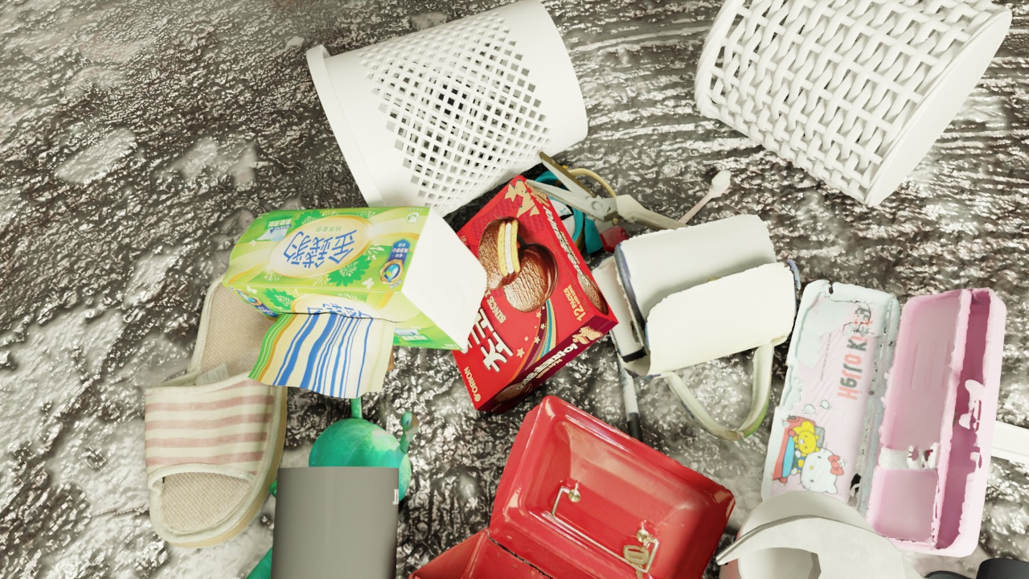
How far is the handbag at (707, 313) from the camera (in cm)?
59.4
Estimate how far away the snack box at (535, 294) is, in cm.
62.9
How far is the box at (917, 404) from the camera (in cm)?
56.3
